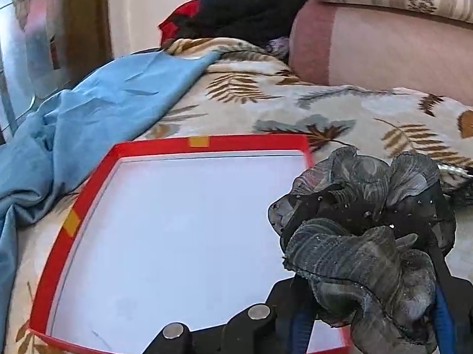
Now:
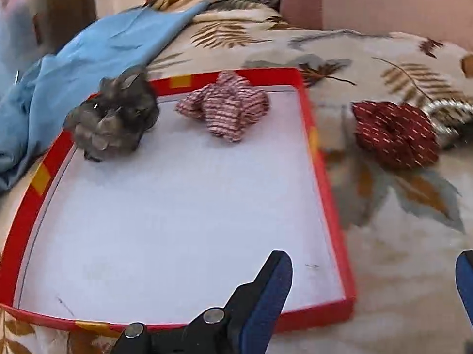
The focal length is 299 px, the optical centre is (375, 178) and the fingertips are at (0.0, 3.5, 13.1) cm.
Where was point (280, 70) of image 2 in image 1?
[290, 135]
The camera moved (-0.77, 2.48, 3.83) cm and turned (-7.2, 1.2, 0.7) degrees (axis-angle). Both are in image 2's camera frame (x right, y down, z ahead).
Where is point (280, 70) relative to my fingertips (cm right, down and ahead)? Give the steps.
Same point in image 1: (290, 135)
Lens distortion: too large to triangulate
Estimated depth ~ 29.5 cm
Right of the camera ~ -10.2 cm
Down from the camera ~ -11.6 cm
Offset = (right, down, depth) - fingertips = (-10.2, -11.6, 29.5) - (0.0, 3.5, 13.1) = (-10.2, -15.1, 16.4) cm
Between the fingers? no
